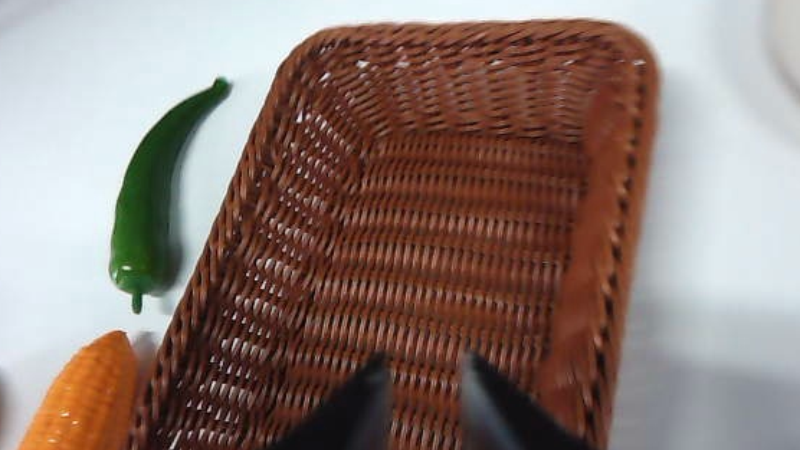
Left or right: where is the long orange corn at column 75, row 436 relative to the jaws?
left
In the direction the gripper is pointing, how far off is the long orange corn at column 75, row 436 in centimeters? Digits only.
14.3
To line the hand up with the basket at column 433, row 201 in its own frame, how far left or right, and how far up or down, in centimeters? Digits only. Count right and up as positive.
0.3, -3.7
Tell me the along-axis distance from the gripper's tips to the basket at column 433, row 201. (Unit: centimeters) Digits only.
24.2
